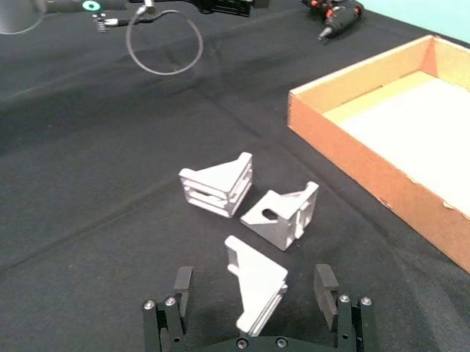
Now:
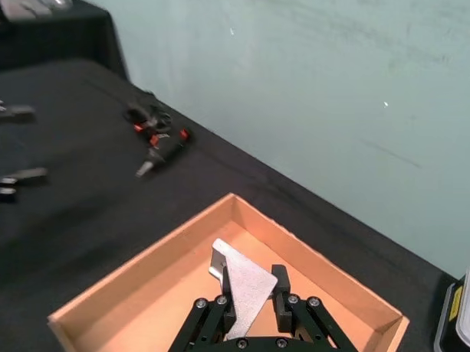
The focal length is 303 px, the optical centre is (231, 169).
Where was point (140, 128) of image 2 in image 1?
[316, 2]
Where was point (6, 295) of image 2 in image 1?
[234, 100]
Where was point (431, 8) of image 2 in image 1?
out of view
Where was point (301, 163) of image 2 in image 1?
hidden
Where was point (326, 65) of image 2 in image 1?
out of view
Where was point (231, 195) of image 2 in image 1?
[429, 37]
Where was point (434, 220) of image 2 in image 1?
out of view
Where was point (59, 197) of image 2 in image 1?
[253, 51]
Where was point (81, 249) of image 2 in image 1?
[283, 80]
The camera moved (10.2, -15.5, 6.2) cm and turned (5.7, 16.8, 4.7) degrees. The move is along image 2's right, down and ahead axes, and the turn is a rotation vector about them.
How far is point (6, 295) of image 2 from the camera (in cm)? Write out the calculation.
Same point in image 1: (234, 100)
Lens distortion: small
Without the rotation = (234, 100) rotated by (-5.7, -16.8, -4.7) degrees = (139, 133)
Shift in y = 133 - 295 = -162 px
Pixels from centre = 133 - 169 = -36 px
Depth = (focal length * move down - pixels from centre * move ahead) / shift = (303 * (-15.5) - (-36) * 6.2) / (-162) = (-4696.5 - (-223.2)) / (-162) = -4473.3 / (-162) = 27.6 cm
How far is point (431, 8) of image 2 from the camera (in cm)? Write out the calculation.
Same point in image 1: out of view, so can't triangulate
Estimated depth: about 44.5 cm
